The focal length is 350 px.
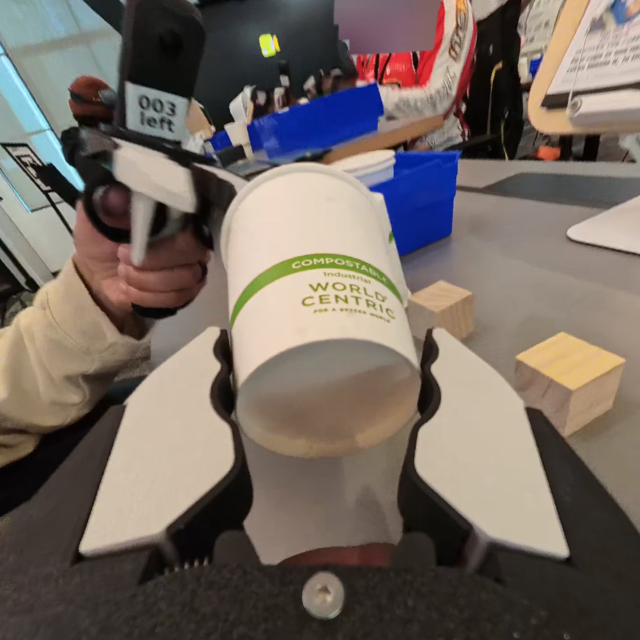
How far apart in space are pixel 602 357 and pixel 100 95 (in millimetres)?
1980

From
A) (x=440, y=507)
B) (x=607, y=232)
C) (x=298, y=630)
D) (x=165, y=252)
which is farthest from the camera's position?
(x=607, y=232)

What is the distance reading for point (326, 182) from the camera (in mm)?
158

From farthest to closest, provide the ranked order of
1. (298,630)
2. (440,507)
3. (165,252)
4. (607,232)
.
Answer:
(607,232), (165,252), (440,507), (298,630)

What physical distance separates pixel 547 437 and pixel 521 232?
0.447m

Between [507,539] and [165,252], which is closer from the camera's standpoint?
[507,539]

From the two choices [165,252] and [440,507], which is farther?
[165,252]

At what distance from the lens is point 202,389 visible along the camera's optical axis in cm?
9.3

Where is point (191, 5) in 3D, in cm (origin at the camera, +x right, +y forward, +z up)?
(-7.7, 23.4, 18.8)

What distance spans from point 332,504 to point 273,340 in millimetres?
145

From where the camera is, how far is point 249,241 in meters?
0.141

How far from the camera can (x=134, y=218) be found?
0.190 meters

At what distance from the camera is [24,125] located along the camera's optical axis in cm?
410.4

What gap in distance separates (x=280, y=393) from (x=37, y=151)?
221.73 inches

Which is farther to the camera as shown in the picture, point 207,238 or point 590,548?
point 207,238

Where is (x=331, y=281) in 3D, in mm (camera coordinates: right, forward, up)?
(4, 113, 11)

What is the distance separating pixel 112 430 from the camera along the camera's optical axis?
0.260ft

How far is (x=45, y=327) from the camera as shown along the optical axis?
1.007 ft

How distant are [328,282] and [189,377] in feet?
0.167

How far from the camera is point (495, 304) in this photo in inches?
13.01

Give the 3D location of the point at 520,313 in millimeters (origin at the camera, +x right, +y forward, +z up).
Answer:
(180, 309, 4)

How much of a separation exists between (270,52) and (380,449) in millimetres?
4305

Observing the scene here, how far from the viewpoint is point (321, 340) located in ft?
0.316
